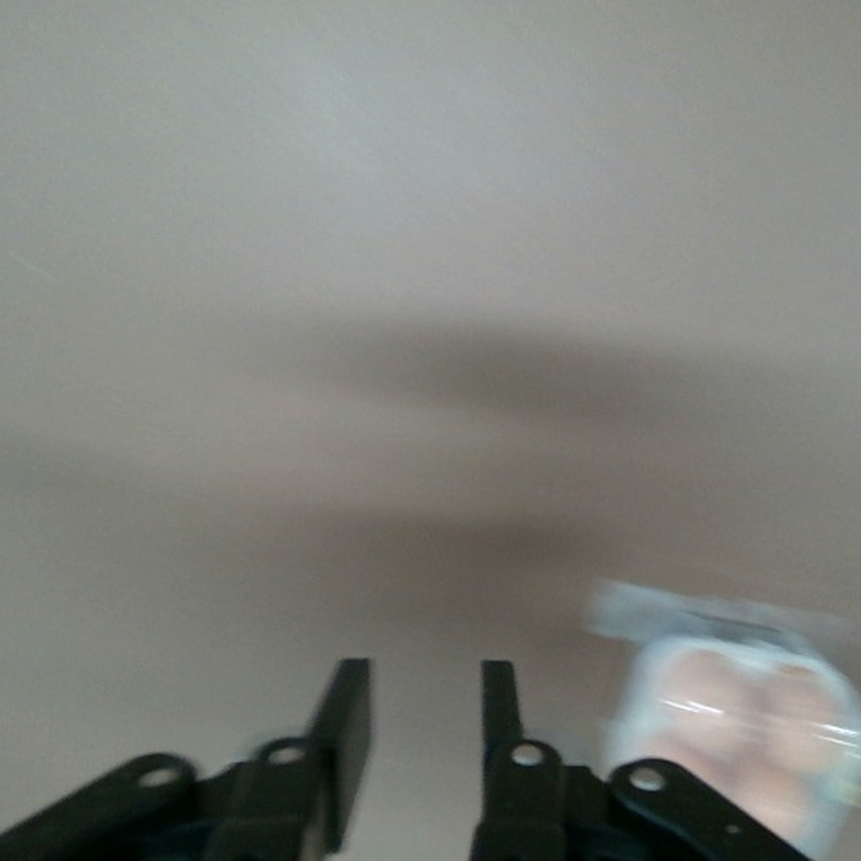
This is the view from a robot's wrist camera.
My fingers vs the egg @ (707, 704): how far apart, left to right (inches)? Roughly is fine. right: 5
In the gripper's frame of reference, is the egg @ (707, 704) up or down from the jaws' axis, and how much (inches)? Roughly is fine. down: 3
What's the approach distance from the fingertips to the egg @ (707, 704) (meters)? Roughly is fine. 0.17
